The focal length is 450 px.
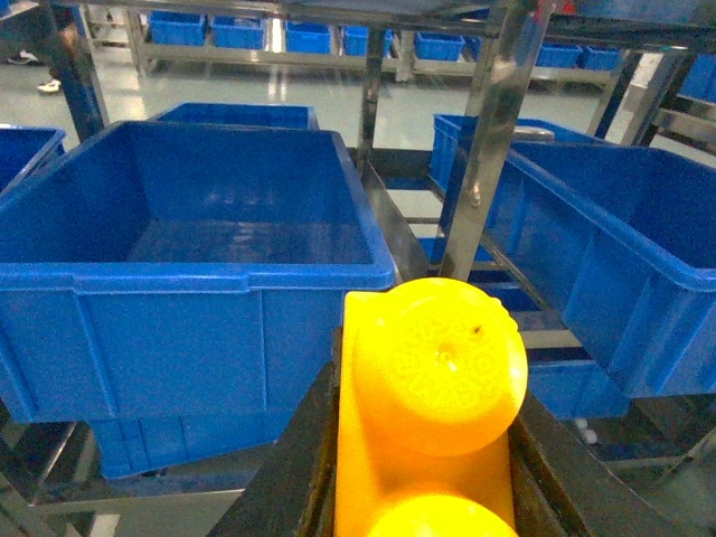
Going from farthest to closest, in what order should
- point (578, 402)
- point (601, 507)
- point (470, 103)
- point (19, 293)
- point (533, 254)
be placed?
point (578, 402)
point (533, 254)
point (470, 103)
point (19, 293)
point (601, 507)

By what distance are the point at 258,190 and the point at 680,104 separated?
111.3cm

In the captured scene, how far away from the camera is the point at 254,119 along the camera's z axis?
115.9 centimetres

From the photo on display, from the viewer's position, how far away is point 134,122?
0.729 m

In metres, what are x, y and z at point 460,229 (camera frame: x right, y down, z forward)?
(0.102, -0.053, 0.497)

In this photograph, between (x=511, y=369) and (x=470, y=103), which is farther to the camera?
(x=470, y=103)

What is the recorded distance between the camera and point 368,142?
1.188 meters

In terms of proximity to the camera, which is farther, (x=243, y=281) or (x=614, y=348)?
(x=614, y=348)

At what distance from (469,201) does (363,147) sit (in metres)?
0.779

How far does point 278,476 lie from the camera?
0.065 m

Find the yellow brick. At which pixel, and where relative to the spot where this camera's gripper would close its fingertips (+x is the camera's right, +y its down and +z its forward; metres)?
[431,414], offset (0.001, -0.003, -0.034)

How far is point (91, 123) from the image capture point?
1.073 meters

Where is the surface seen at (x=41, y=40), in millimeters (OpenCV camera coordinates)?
(-640, -468, 883)

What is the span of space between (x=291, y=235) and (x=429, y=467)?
2.414 ft

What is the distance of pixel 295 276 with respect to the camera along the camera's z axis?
0.356 m

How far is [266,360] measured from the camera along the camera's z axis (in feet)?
1.334

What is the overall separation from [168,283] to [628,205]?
91.1 centimetres

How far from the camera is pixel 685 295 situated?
43.0 centimetres
